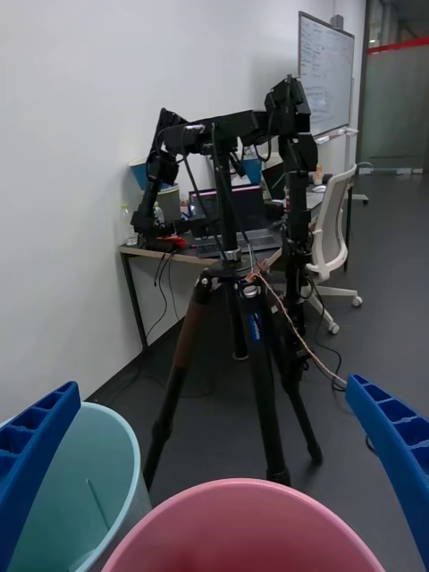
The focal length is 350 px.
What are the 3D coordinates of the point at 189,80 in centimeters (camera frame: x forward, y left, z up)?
(204.4, 12.9, 122.4)

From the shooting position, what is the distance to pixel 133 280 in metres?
1.919

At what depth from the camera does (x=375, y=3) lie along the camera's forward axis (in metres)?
5.025

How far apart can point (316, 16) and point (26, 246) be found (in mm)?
3780

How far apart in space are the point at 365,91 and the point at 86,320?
5.863 meters

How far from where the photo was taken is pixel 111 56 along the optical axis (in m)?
1.576

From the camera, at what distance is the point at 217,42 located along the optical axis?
2214 millimetres

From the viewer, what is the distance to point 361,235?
11.315ft

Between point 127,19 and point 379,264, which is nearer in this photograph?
point 127,19

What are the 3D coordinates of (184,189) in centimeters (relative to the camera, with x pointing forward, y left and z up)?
(209.6, 15.8, 59.2)

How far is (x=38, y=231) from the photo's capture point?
1428 mm

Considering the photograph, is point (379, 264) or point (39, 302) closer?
point (39, 302)

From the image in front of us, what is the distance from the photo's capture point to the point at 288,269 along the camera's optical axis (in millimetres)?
664

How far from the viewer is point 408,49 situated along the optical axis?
497.6 cm

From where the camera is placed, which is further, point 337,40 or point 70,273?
point 337,40

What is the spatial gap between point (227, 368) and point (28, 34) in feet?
5.554

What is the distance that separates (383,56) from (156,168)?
608.7cm
